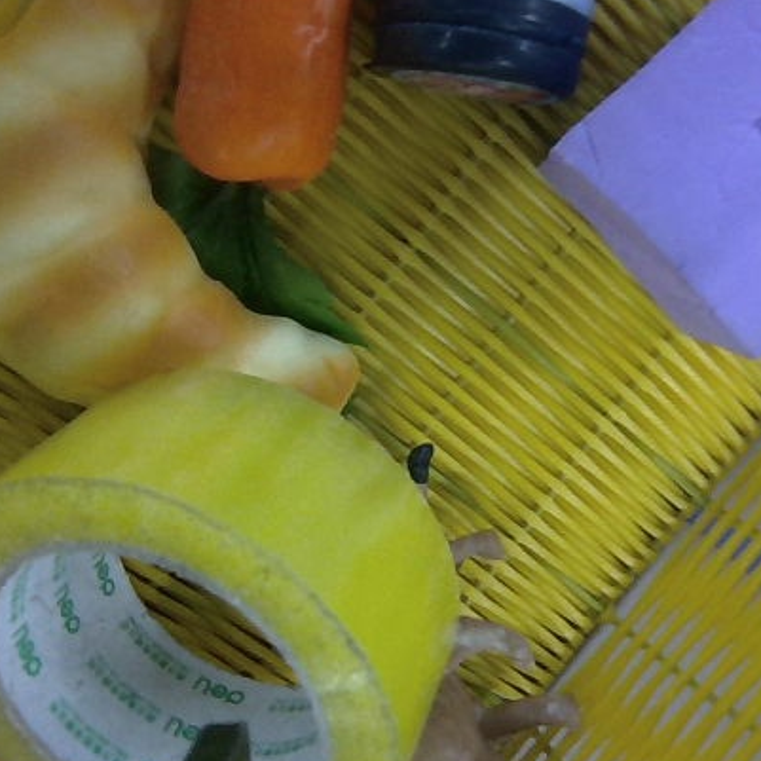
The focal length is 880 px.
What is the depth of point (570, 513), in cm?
25.3
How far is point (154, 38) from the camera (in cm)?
19.7
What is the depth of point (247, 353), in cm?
20.5
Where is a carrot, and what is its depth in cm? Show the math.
Pixel: (260, 92)
Opposite edges: (181, 62), (343, 79)
Apparent size = √((343 − 181)² + (79 − 62)²) = 163 px
Actual size ≈ 3.6 cm
Distance from the camera = focal length × actual size / apparent size = 880 × 3.6 / 163 = 19.4 cm
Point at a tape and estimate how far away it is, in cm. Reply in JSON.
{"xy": [219, 477], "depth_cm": 16.5}
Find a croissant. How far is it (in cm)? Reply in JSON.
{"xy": [92, 296], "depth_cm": 19.0}
